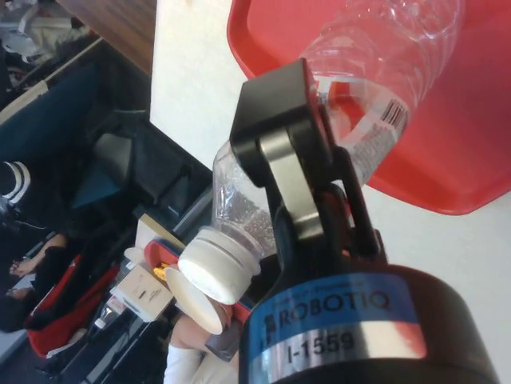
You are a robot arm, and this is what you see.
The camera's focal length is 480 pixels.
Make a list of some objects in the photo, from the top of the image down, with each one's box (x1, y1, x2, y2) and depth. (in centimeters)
- red plastic tray: [228, 0, 511, 214], 38.3 cm
- cardboard box: [135, 214, 184, 250], 127.7 cm
- red bag: [27, 255, 119, 358], 261.1 cm
- cardboard box: [112, 265, 173, 322], 141.8 cm

